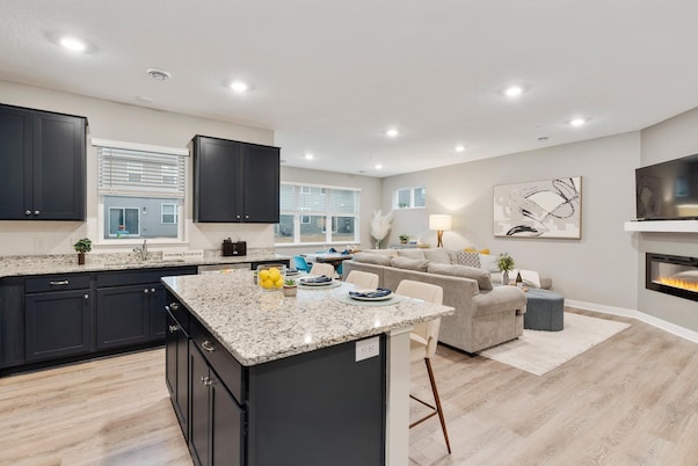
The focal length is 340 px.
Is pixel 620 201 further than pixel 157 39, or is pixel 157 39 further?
pixel 620 201

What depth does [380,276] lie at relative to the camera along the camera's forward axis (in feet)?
15.2

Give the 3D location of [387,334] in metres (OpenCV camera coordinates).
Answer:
(0.17, 0.45, 1.51)

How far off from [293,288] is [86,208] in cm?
304

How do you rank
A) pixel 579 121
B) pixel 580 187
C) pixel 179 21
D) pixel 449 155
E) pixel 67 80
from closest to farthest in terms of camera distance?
pixel 179 21
pixel 67 80
pixel 579 121
pixel 580 187
pixel 449 155

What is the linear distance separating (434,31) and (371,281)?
1883 millimetres

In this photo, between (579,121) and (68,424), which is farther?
(579,121)

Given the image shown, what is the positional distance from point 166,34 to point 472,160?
6.06 meters

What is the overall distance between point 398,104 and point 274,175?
190cm

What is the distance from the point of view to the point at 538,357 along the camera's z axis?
3483 mm

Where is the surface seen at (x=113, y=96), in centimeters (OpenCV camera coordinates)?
(-254, -147, 372)

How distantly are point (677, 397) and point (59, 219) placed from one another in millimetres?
5730

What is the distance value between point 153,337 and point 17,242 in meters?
1.60

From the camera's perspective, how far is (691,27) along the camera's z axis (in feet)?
7.93

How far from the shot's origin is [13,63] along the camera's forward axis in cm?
297

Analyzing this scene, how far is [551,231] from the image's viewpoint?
5853 millimetres

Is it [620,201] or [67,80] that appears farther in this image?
[620,201]

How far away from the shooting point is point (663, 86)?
342 centimetres

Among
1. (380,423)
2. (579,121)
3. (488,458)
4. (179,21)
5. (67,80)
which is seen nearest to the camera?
(380,423)

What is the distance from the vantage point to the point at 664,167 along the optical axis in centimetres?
433

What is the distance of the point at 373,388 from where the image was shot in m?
1.47

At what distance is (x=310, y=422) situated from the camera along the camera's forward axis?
1.28 meters

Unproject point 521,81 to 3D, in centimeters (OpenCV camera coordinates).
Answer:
(167, -147, 332)
